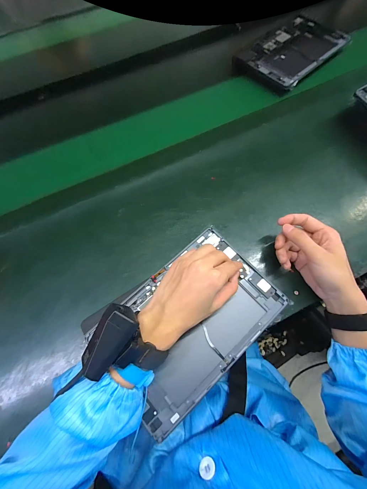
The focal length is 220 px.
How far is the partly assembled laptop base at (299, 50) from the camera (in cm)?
54.6
